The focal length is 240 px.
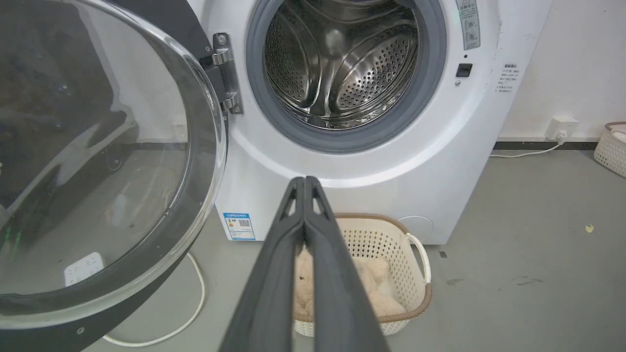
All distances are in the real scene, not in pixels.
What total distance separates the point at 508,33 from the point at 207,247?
0.830 m

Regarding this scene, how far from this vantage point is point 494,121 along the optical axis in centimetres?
42.9

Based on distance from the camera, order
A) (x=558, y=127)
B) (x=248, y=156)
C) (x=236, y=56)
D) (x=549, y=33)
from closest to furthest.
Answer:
(x=236, y=56), (x=248, y=156), (x=549, y=33), (x=558, y=127)

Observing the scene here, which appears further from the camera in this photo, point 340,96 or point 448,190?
point 340,96

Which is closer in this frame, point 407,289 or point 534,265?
point 407,289

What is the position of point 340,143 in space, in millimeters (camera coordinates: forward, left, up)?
(504, -63, 56)

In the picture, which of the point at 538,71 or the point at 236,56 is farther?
the point at 538,71

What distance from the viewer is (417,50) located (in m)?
0.419

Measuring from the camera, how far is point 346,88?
2.565 ft

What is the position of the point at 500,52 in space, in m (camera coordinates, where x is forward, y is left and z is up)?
(0.363, -0.299, 0.186)

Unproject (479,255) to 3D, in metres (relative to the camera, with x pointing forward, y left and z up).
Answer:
(0.650, -0.470, -0.238)

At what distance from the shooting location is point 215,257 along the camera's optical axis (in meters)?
0.676

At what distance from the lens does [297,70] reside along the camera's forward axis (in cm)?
75.0

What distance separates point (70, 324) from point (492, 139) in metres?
0.696

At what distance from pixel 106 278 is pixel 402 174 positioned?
0.503 metres

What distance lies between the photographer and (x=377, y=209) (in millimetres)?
576

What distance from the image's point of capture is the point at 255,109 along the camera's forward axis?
46.8 centimetres

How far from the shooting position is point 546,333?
0.485 metres

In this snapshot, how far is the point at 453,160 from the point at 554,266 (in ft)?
1.572

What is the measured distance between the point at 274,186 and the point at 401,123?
303 millimetres

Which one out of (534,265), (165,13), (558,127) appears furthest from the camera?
(558,127)

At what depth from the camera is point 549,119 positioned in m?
0.965

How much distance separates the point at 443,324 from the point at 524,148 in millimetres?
951
